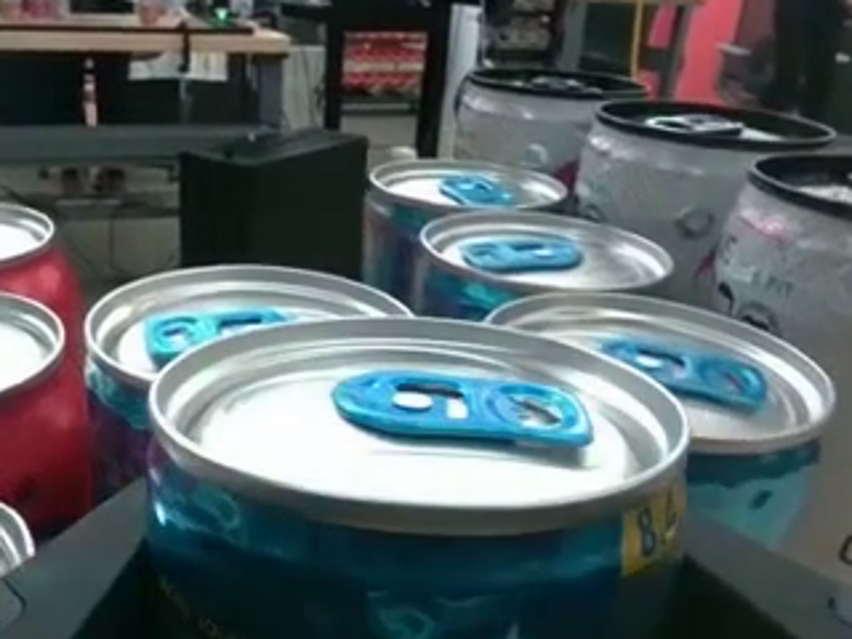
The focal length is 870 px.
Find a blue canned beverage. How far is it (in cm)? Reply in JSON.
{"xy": [419, 467], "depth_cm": 7.4}
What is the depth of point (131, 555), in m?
0.079
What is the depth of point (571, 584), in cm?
6.8
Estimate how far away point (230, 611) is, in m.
0.070
